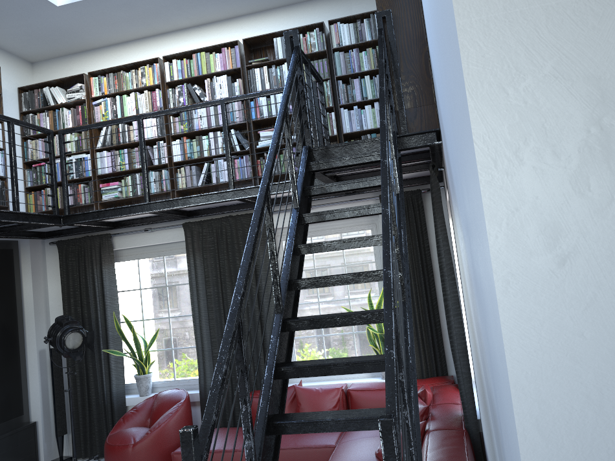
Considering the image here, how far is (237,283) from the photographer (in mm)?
2187

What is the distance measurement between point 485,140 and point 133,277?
5.92 m

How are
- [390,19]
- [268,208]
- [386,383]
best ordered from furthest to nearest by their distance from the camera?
1. [390,19]
2. [268,208]
3. [386,383]

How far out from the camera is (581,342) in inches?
39.0

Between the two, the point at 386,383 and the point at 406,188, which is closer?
the point at 386,383

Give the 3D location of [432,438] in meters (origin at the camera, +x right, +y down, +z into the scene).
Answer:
(0.79, 1.32, 3.70)

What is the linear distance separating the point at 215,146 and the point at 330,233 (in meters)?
1.48

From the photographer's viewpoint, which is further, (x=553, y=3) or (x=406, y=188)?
(x=406, y=188)

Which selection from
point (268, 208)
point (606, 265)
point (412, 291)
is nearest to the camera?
point (606, 265)

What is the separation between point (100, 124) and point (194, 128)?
94 centimetres

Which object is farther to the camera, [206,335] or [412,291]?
[206,335]

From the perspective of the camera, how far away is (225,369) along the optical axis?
1.91m

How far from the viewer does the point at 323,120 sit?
4.83 metres

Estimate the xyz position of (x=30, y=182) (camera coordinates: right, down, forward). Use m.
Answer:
(-3.08, -0.53, 6.33)

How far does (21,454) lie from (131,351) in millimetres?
1453

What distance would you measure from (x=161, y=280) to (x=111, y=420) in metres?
1.54

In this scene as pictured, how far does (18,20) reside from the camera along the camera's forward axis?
562 cm

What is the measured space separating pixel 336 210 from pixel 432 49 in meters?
0.97

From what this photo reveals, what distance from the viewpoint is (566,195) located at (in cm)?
100

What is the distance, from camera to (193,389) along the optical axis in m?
6.22

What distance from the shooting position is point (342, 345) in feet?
19.3

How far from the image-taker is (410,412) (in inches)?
82.9

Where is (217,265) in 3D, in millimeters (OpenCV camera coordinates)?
(-933, 356, 5937)
